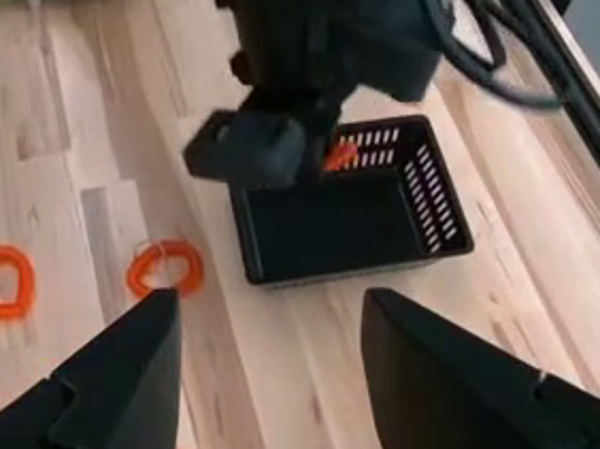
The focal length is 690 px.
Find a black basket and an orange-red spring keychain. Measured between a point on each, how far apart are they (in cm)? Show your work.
Black basket: at (371, 220), depth ≈ 53.2 cm
Orange-red spring keychain: at (3, 256), depth ≈ 51.9 cm
Difference across the image ≈ 28.1 cm
Depth difference = 53.2 - 51.9 = 1.3 cm
Distance = sqrt(difference across the image^2 + depth difference^2) = sqrt(28.1^2 + 1.3^2) = 28.1 cm
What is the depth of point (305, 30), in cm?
34.1
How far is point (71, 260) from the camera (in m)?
0.521
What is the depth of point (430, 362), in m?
0.079
